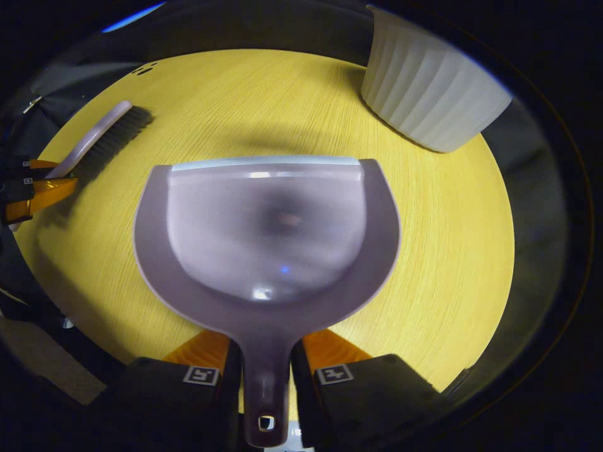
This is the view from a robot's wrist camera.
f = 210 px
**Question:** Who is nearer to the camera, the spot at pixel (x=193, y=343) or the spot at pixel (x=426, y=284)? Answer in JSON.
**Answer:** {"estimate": "spot at pixel (x=193, y=343)"}

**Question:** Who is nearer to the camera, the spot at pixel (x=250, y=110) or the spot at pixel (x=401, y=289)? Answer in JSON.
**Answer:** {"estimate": "spot at pixel (x=401, y=289)"}

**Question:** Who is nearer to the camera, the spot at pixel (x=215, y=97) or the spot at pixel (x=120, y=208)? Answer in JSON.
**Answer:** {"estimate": "spot at pixel (x=120, y=208)"}

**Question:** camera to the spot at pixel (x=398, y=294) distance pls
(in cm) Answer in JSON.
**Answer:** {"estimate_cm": 22.0}

